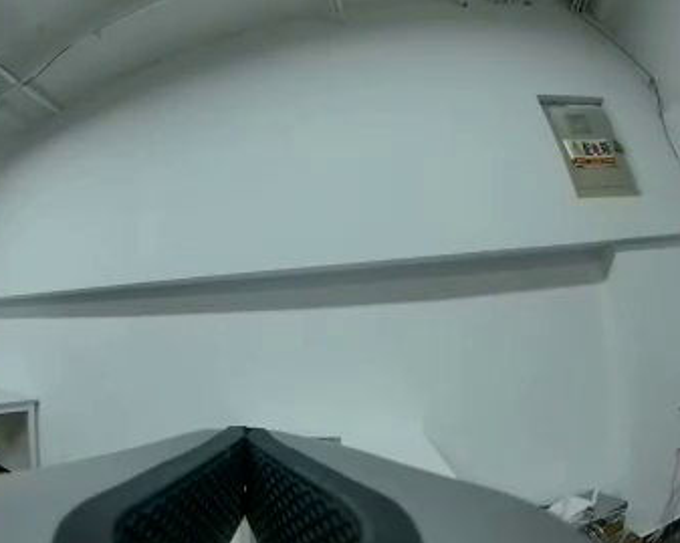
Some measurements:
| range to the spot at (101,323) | 1.49 metres |
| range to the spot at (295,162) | 1.46 metres |
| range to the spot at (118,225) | 1.47 metres |
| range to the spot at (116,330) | 1.47 metres |
